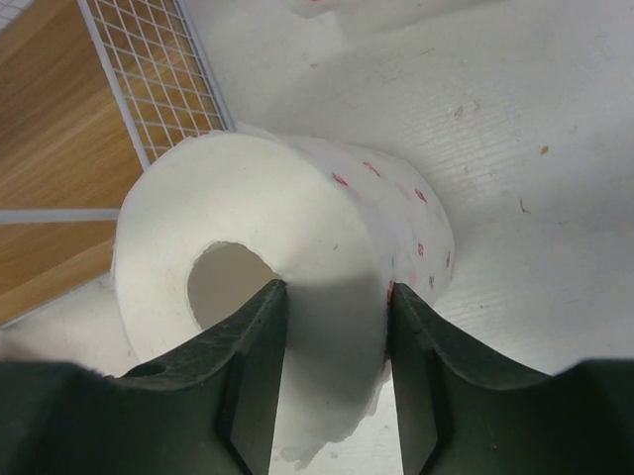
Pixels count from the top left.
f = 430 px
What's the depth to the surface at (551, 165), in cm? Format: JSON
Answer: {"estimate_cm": 20.1}
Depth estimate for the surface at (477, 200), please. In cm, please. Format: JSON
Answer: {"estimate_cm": 21.8}
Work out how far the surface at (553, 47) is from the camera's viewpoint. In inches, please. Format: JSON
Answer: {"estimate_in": 7.6}
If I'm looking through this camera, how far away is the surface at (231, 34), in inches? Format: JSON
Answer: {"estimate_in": 10.3}
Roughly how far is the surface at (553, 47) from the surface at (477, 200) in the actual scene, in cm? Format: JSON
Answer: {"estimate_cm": 7.9}
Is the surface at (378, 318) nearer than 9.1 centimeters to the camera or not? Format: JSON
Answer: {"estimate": false}
